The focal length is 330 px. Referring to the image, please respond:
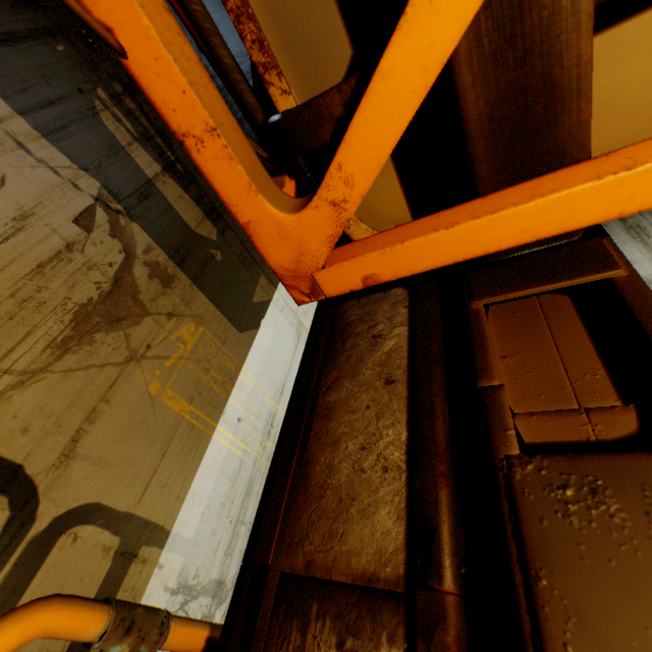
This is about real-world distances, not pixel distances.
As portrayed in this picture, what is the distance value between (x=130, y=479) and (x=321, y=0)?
3252mm

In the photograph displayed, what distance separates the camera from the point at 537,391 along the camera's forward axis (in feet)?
3.46

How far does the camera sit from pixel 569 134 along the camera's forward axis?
0.67 m

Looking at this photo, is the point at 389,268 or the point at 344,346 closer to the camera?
the point at 389,268

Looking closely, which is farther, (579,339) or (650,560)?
(579,339)

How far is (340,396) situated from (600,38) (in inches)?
48.6

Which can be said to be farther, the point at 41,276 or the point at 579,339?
the point at 41,276

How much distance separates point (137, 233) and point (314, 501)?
10.5 feet

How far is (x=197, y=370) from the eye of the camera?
353 centimetres

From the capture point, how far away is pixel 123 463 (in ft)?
8.83

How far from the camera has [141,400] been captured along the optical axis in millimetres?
2924

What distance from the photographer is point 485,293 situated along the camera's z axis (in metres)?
1.19

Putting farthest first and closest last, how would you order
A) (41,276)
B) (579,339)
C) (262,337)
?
(262,337)
(41,276)
(579,339)

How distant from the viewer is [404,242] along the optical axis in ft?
2.65

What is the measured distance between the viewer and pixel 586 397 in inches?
38.5

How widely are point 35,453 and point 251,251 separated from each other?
133 inches

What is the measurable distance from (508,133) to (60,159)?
3.47 meters

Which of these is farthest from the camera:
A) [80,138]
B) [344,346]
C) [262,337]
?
[262,337]

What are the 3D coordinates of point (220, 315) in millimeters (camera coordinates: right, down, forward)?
(-1293, -131, 3998)

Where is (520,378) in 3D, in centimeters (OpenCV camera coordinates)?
(66, 18, 111)

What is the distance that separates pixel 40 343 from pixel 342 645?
2.72m

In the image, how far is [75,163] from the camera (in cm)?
285

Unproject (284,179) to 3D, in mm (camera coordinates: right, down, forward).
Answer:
(-134, -473, 1056)
